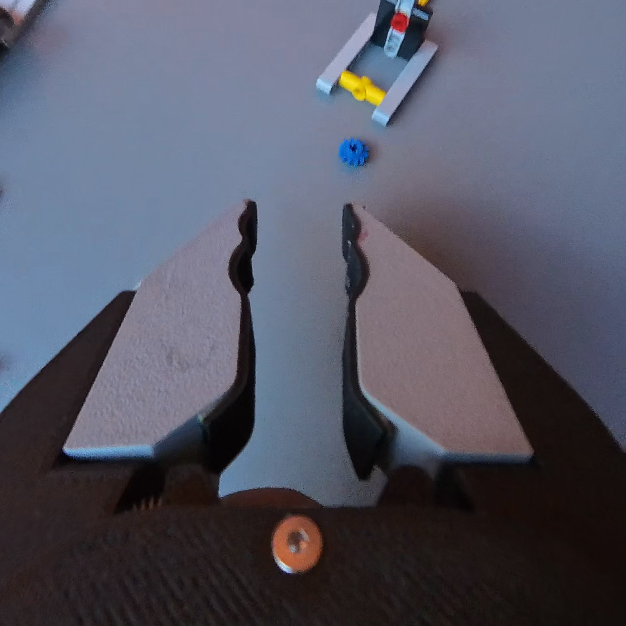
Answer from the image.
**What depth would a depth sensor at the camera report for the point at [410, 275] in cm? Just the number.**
9.9

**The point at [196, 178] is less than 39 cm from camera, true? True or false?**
true

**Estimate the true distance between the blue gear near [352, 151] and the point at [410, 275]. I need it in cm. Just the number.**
11.4

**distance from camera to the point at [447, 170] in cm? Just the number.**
19.6

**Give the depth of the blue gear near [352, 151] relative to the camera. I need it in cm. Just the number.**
19.1

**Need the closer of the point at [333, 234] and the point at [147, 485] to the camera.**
point at [147, 485]

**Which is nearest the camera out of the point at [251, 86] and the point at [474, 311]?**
point at [474, 311]

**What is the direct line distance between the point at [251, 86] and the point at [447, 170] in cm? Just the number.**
10.5

